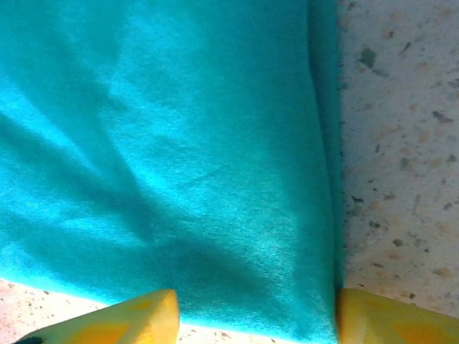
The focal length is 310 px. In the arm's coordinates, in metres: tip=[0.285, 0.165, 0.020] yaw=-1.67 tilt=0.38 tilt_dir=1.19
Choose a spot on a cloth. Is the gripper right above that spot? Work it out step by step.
Cloth: at (169, 145)
Where the gripper would land: (263, 292)
Offset right in the image ~ -0.028 m
Offset up in the image ~ 0.046 m
Image right, in the arm's axes = (cos(yaw), sin(yaw)) = (cos(-1.67), sin(-1.67)) = (-0.099, -0.995)
Image up, in the arm's axes = (-sin(yaw), cos(yaw)) = (0.995, -0.099)
Move = offset right * image right + offset up * image up = -0.028 * (-0.099, -0.995) + 0.046 * (0.995, -0.099) = (0.049, 0.023) m
Goal = tip + move = (0.285, 0.165) + (0.049, 0.023) = (0.334, 0.188) m
Length of the move = sqrt(0.049**2 + 0.023**2) = 0.054 m
Lined up (within 0.02 m)? 0.054 >= 0.02, so no
